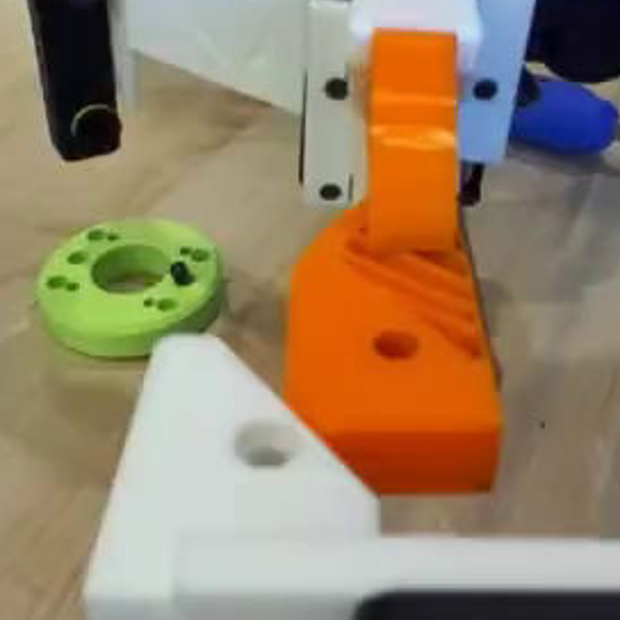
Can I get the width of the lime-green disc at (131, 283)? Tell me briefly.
The physical width of the lime-green disc at (131, 283) comes out to 0.087m.
